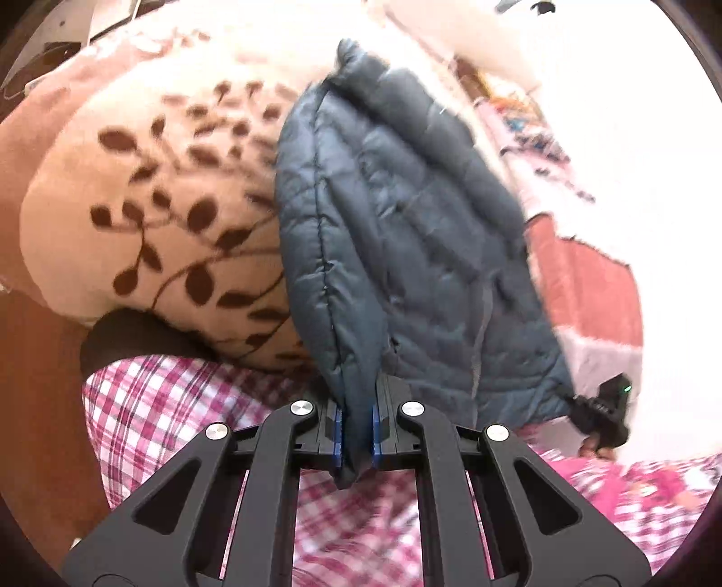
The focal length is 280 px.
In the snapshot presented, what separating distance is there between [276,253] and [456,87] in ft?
4.194

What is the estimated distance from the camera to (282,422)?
7.4 centimetres

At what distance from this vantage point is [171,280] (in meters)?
0.149

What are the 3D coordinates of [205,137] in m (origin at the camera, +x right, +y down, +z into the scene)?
(-0.114, -0.118, 0.164)

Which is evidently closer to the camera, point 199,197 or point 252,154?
point 199,197

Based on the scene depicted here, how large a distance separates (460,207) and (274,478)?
31.9 cm

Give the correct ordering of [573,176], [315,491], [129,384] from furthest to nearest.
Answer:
[573,176], [315,491], [129,384]

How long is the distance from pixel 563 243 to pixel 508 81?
1372 mm

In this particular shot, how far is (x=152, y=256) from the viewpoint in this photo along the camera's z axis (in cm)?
13.8

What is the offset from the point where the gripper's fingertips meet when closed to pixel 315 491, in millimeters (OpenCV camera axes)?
(-25, 89, 6)

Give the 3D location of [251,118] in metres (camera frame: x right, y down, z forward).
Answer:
(-0.092, -0.153, 0.196)

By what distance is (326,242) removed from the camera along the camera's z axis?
0.113 meters

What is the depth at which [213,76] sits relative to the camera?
7.18 inches

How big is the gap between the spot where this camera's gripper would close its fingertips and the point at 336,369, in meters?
0.036

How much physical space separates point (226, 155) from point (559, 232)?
0.988 metres

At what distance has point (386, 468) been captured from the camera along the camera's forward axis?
71 mm

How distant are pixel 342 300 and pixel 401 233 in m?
0.134

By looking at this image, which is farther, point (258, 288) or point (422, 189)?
point (422, 189)

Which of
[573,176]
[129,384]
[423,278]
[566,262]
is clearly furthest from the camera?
[573,176]

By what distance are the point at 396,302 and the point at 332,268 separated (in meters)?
0.118

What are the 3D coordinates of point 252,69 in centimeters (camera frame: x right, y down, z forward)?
(-11.5, -24.7, 21.7)

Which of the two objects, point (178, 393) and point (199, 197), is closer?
point (178, 393)

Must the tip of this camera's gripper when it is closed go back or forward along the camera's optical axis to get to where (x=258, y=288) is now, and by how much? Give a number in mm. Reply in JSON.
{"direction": "forward", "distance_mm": 51}

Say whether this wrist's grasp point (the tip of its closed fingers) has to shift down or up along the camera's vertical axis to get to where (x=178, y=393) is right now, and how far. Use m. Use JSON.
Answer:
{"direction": "down", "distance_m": 0.026}

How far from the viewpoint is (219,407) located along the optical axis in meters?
0.146

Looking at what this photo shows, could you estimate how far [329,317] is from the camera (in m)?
0.101

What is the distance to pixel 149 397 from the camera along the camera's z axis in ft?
0.385
